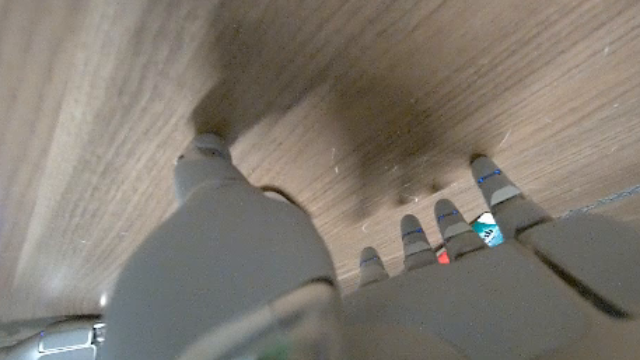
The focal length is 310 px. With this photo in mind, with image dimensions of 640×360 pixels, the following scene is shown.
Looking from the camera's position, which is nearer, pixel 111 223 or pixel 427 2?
pixel 427 2

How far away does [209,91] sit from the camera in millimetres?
128

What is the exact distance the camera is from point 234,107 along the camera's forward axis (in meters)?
0.136

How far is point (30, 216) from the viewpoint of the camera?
0.660 ft

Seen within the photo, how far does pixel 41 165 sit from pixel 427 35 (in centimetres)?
17.9

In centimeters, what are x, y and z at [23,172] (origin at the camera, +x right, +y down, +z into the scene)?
(-13.7, -0.3, 16.5)

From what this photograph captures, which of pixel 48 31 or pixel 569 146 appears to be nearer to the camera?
pixel 48 31

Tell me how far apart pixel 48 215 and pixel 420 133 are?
0.216 meters

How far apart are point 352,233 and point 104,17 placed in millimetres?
206

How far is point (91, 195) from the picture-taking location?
0.610ft

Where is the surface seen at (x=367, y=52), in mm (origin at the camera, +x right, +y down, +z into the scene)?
(18, -43, 115)

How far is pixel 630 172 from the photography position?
211 millimetres

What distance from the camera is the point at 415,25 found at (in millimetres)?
107

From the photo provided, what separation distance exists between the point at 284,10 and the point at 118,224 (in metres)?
0.181

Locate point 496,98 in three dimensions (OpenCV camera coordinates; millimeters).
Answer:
(84, -35, 138)

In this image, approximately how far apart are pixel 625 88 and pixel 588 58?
1.55 inches

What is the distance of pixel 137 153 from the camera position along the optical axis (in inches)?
6.22

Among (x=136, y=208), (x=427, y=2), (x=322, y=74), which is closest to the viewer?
(x=427, y=2)

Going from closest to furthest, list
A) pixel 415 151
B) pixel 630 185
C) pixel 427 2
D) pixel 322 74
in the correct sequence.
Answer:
pixel 427 2, pixel 322 74, pixel 415 151, pixel 630 185

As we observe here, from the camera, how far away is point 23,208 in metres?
0.192

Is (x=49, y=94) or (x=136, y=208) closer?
(x=49, y=94)

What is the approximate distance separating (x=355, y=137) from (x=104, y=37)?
0.328 ft

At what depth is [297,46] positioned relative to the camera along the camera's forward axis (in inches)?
4.44
